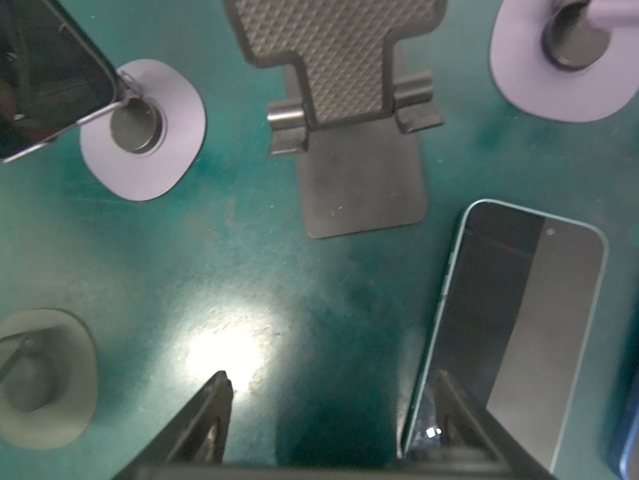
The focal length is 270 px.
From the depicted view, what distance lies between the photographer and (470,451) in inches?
2.72

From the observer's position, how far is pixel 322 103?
105mm

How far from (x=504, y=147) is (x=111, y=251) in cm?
24.9

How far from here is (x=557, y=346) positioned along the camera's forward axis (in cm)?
14.0

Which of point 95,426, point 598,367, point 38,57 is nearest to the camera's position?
point 38,57

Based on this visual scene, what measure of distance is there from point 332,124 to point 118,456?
22.2 centimetres

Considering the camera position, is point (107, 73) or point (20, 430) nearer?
point (107, 73)

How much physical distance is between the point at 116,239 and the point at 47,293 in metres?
0.058

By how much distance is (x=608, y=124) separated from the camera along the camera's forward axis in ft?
0.464

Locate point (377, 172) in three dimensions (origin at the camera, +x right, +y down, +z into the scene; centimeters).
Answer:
(3.3, -3.6, 15.1)

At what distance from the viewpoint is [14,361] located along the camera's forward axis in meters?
0.168

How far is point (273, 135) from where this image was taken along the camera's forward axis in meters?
0.113

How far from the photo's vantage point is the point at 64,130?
121mm

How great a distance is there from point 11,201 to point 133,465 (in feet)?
0.725

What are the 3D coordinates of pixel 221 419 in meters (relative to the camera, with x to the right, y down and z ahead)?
(-0.032, 0.056, 0.093)

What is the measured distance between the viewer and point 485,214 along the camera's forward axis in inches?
5.74

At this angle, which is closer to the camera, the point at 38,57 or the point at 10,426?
the point at 38,57

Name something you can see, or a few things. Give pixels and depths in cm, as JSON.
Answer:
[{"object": "lilac stand", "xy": [160, 174], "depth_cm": 17.6}, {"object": "teal phone", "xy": [525, 316], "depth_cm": 14.2}, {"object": "empty black stand", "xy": [360, 183], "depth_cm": 15.2}]
